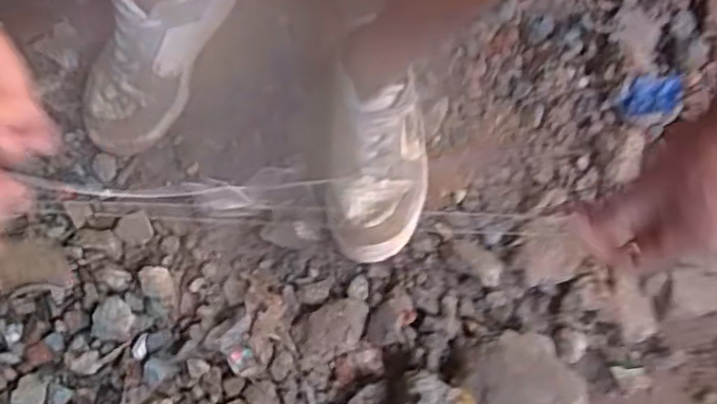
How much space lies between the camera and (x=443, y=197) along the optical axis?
73.0 centimetres

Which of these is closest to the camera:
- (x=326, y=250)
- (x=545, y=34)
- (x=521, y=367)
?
(x=521, y=367)

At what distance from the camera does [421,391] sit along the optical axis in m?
0.615

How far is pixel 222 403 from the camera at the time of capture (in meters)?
0.654

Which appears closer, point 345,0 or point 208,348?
point 208,348

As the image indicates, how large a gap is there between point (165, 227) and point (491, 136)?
0.377m

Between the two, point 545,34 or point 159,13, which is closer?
point 159,13

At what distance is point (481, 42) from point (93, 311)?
1.767 ft

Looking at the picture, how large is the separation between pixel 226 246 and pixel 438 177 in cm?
24.5

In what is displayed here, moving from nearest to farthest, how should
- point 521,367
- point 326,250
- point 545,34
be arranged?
point 521,367
point 326,250
point 545,34

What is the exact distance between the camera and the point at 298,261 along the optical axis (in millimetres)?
713

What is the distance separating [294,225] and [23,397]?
0.309 meters

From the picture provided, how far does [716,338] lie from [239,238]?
0.539 meters

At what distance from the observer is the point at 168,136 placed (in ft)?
2.532

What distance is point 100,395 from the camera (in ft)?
2.222

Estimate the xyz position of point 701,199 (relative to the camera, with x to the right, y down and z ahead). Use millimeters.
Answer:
(185, -1, 342)

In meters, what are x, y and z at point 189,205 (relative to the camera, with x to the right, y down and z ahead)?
(-0.187, 0.005, 0.756)

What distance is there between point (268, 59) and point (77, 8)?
0.234 meters

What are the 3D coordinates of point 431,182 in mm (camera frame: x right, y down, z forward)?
(83, -22, 735)

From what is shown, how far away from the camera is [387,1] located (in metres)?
0.846

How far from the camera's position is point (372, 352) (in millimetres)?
678

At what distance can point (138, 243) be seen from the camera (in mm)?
731

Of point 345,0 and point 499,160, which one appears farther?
point 345,0
